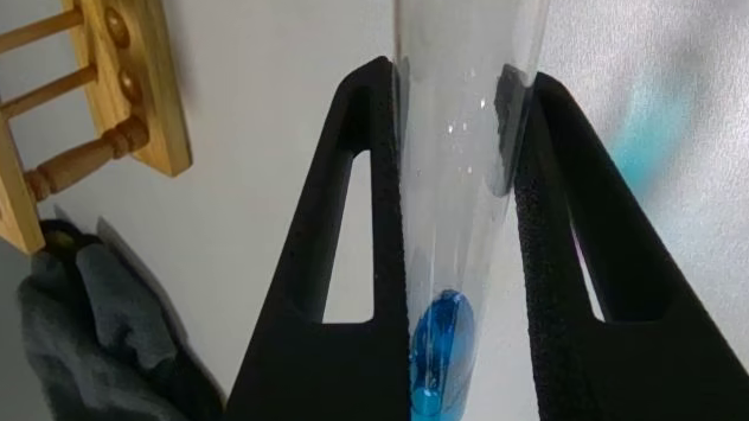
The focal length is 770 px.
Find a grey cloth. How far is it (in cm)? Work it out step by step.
Location: (98, 343)
Opposite edges: (52, 415), (183, 357)
Span in the image = √((183 − 52)² + (415 − 357)²) = 143 px
Real span ≈ 9.0 cm
Distance from the camera = focal length × real span / span in the image = 770 × 9.0 / 143 = 48.5 cm
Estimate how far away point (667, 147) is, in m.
0.201
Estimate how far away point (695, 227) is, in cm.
20.6
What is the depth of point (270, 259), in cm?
36.5
